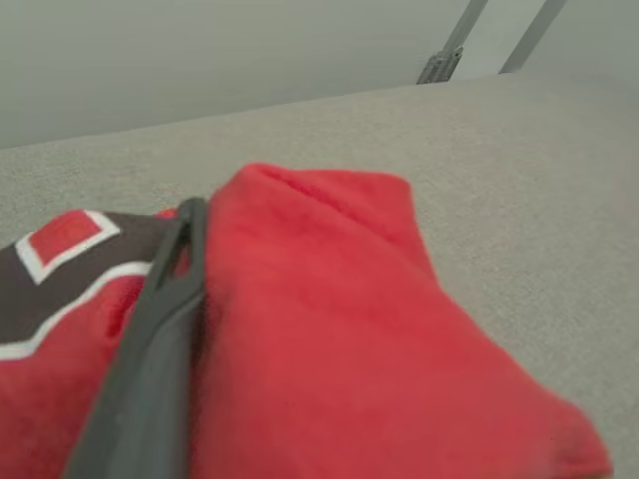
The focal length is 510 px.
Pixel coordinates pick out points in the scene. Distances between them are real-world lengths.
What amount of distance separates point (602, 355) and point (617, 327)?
3.7 cm

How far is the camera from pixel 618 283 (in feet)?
1.330

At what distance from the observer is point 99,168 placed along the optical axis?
337 millimetres

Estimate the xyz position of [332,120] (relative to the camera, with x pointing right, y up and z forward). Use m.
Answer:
(0.012, 0.114, 0.481)

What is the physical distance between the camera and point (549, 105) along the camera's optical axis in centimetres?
67.1

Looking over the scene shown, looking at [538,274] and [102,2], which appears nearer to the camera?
[538,274]

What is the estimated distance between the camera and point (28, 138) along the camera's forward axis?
56.0cm

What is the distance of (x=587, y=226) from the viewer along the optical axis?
0.451m

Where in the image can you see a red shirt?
[374,408]

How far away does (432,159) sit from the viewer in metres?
0.465

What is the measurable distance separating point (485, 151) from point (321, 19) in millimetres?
395

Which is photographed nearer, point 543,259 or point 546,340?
point 546,340

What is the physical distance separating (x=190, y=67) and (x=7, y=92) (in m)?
0.244

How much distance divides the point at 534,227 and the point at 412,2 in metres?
0.618

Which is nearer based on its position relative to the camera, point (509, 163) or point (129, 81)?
point (509, 163)

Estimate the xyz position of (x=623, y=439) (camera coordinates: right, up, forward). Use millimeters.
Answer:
(157, -104, 306)

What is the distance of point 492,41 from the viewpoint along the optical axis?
1056 mm

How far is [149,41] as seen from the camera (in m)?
0.580
